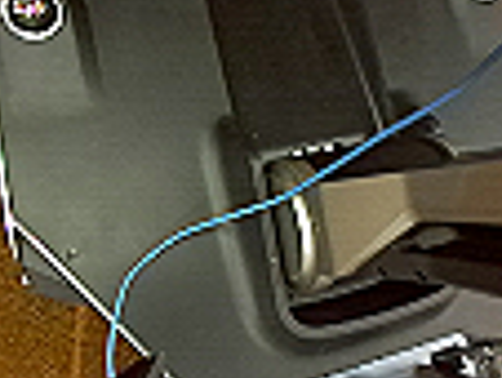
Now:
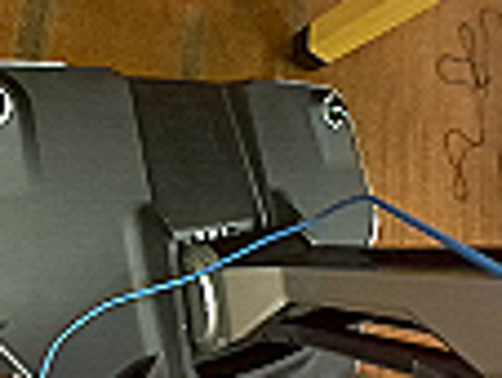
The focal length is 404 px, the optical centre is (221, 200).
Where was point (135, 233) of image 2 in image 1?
[213, 152]
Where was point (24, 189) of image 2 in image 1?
[84, 105]
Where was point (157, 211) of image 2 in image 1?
[241, 126]
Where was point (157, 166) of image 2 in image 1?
[240, 73]
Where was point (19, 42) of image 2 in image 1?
out of view
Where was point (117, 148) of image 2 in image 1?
[187, 51]
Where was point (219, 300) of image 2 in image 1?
[315, 222]
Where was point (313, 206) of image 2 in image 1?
[451, 112]
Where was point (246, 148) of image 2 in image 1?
[355, 44]
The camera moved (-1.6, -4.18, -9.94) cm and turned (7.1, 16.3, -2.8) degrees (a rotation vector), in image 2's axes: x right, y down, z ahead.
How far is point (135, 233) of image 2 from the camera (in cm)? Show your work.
Same point in image 1: (213, 152)
Lens distortion: small
Without the rotation = (213, 152) rotated by (-7.1, -16.3, 2.8) degrees = (96, 198)
Parallax in x = 96 - 135 = -39 px
Pixels from centre = 96 - 221 = -125 px
Depth = (focal length * move right - pixels from centre * move ahead) / parallax = (404 * (-1.6) - (-125) * (-9.94)) / (-39) = (-646.4 - 1242.5) / (-39) = -1888.9 / (-39) = 48.4 cm
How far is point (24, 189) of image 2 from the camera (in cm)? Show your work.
Same point in image 1: (84, 105)
Lens distortion: small
Without the rotation = (84, 105) rotated by (-7.1, -16.3, 2.8) degrees = (-52, 136)
Parallax in x = -52 - 24 = -76 px
Pixels from centre = -52 - 221 = -273 px
Depth = (focal length * move right - pixels from centre * move ahead) / parallax = (404 * (-1.6) - (-273) * (-9.94)) / (-76) = (-646.4 - 2713.62) / (-76) = -3360.02 / (-76) = 44.2 cm
